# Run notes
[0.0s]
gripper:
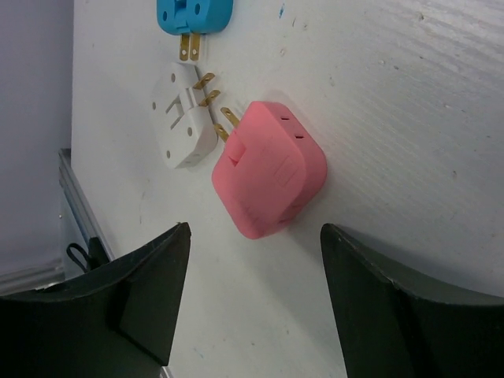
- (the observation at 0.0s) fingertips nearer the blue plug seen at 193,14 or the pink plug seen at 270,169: the pink plug
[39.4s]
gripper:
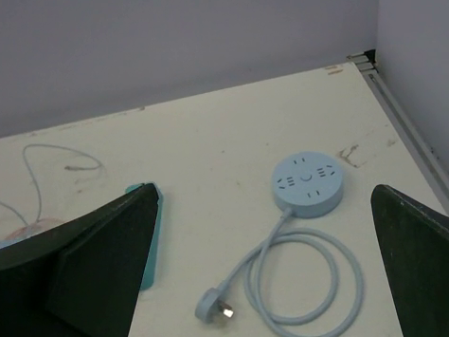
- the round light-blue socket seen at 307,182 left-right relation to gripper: right
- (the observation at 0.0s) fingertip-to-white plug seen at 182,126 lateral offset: left 4.9 cm
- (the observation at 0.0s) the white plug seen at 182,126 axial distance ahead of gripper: 8.5 cm
